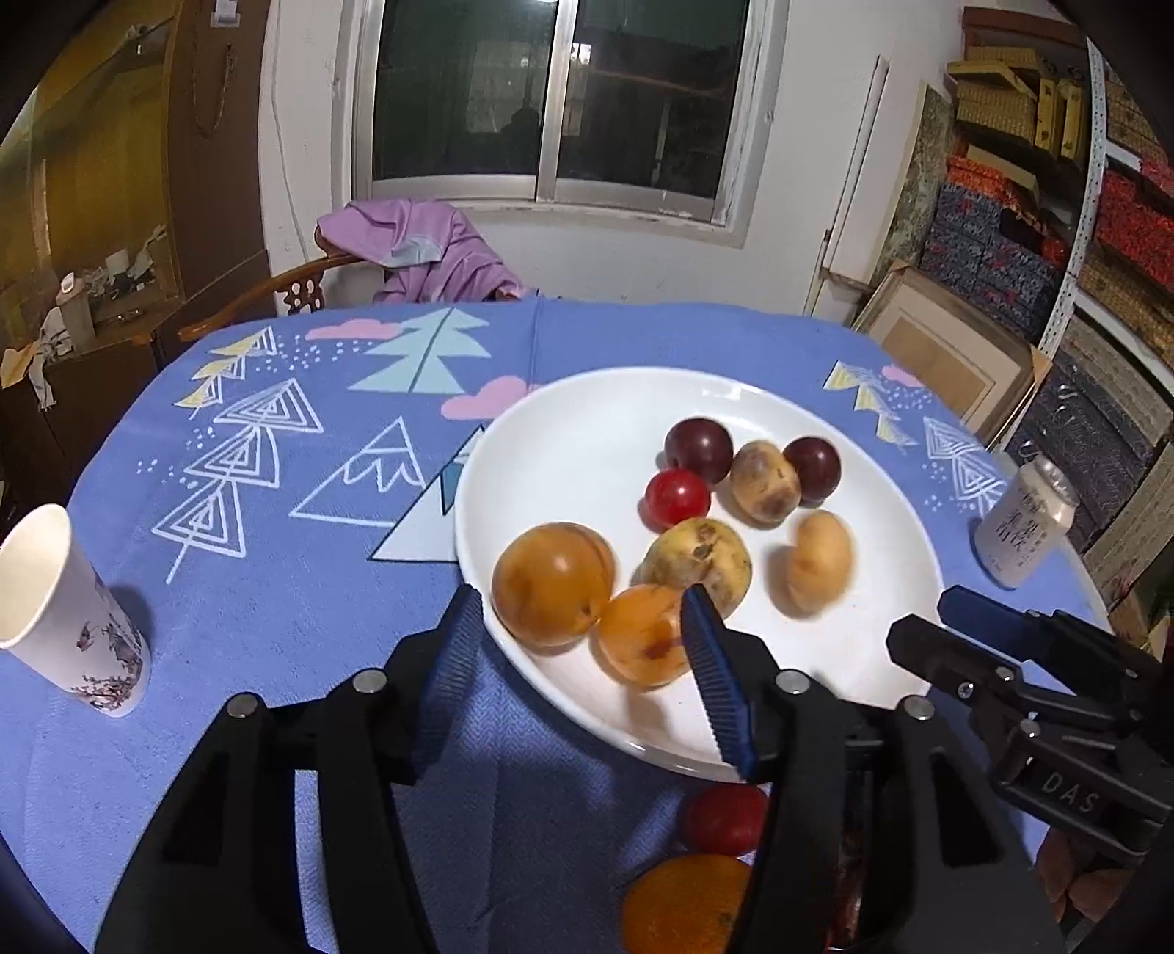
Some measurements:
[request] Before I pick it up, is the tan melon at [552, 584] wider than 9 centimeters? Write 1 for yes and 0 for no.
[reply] 0
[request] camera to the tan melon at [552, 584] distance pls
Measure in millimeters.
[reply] About 142 millimeters from the camera.
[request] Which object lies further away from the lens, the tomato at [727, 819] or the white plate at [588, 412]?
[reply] The white plate is the more distant one.
